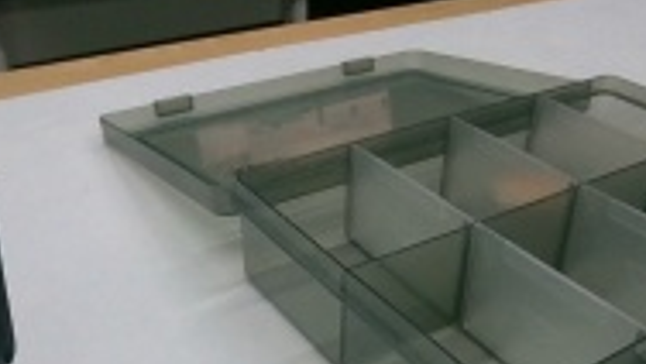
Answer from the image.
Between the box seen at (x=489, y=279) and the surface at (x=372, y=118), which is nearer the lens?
the box seen at (x=489, y=279)
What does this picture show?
It shows an open, see-through grey-green plastic box with divided compartments on a white surface.
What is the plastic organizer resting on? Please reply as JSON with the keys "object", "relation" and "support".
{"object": "plastic organizer", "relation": "on", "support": "white surface"}
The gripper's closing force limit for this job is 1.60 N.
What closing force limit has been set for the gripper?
The closing force limit is 1.60 N.
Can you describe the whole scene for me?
A translucent, smoky plastic organizer lies open on a white surface, with its lid folded back and thin walls splitting its inside into compartments. Behind it runs a tan, wood-coloured strip, with dark areas beyond. The picture is a little blurry, and a dark object just peeks in at the left edge.
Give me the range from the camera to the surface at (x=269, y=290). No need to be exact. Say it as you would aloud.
twenty-five centimetres
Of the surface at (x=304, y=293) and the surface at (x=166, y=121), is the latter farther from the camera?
yep
